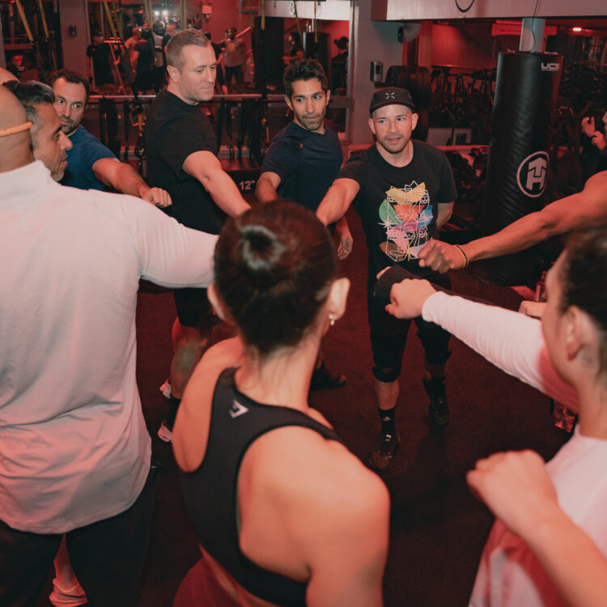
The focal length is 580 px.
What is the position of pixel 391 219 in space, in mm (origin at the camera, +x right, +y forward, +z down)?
(363, 2410, -347)

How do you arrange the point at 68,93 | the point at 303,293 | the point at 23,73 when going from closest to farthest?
1. the point at 303,293
2. the point at 68,93
3. the point at 23,73

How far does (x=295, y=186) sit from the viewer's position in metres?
3.01

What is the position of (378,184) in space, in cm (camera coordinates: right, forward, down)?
(31, 241, -49)

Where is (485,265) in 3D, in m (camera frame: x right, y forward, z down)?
(1.46, 4.70, -0.30)

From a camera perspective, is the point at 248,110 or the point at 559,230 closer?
the point at 559,230

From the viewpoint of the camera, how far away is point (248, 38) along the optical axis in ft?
32.6

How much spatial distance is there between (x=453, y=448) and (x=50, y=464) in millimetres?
1939

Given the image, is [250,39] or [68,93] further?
[250,39]

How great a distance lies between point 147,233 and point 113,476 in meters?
0.55

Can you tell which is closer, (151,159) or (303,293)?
(303,293)

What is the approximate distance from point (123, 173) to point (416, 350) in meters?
2.06

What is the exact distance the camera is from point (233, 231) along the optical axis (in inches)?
33.6

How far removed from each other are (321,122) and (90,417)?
2215mm

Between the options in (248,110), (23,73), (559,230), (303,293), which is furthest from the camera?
(23,73)

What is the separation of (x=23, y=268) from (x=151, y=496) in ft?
2.26

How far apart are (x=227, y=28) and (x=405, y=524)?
9.37 m

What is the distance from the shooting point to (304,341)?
908 millimetres

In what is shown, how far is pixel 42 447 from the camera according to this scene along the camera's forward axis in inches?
48.6

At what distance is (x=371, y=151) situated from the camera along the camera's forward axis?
2488mm

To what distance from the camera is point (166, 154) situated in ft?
7.99

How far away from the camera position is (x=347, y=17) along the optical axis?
8734 mm

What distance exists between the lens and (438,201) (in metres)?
2.61
